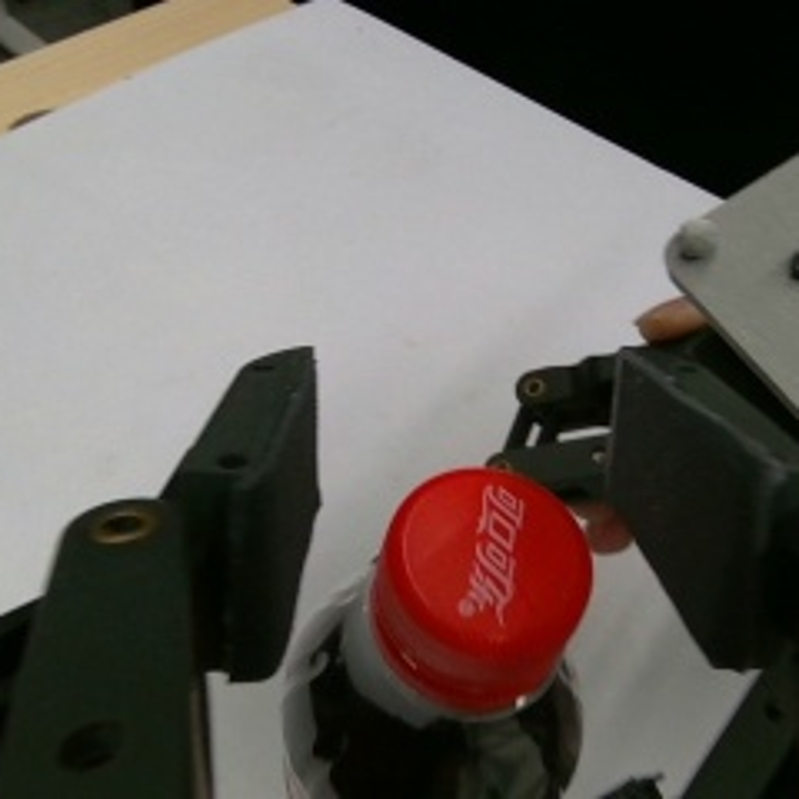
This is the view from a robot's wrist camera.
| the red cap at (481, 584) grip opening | 2.9 centimetres |
